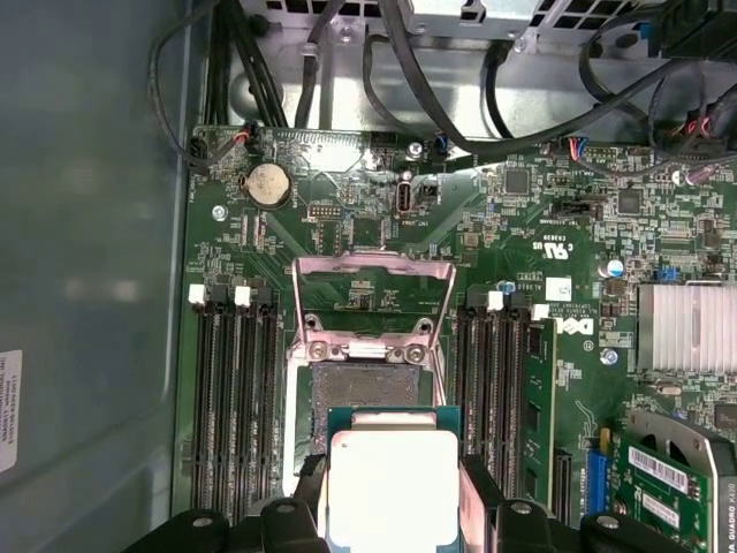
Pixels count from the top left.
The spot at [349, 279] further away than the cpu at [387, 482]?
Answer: Yes
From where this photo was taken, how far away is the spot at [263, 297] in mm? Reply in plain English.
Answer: Around 207 millimetres.
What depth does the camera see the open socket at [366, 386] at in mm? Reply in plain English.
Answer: Its depth is about 220 millimetres.
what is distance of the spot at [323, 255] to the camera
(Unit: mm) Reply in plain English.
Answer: That's 224 millimetres.
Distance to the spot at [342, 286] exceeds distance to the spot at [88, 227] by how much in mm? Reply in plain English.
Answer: The gap is 79 millimetres.
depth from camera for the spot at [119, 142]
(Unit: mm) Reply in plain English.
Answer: The camera is 162 millimetres from the spot at [119, 142].
